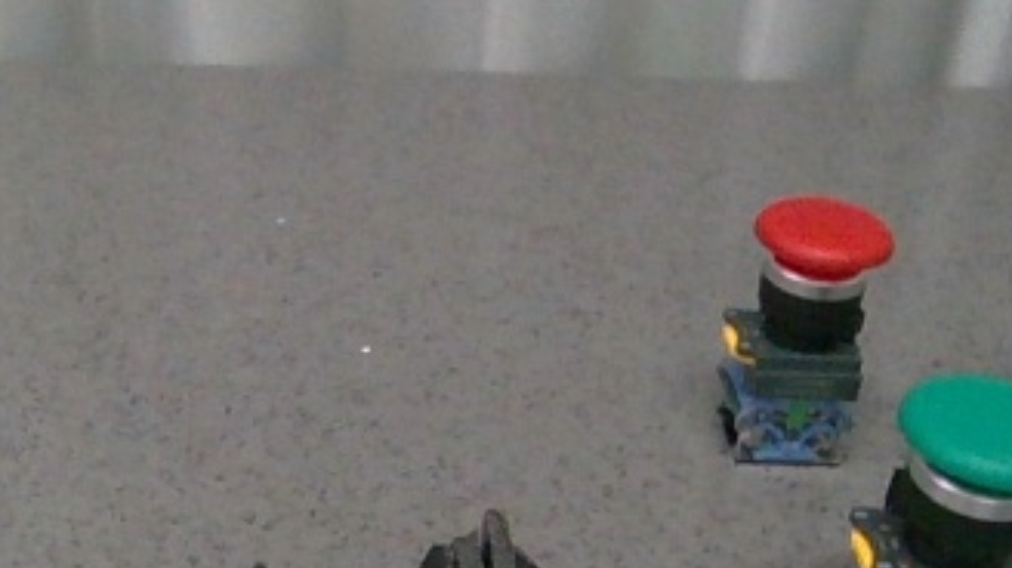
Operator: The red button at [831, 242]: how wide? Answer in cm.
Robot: About 3.6 cm
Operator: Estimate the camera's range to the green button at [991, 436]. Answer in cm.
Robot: About 26.3 cm
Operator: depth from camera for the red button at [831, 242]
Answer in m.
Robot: About 0.344 m
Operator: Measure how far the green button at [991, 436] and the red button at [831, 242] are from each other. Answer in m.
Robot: About 0.093 m
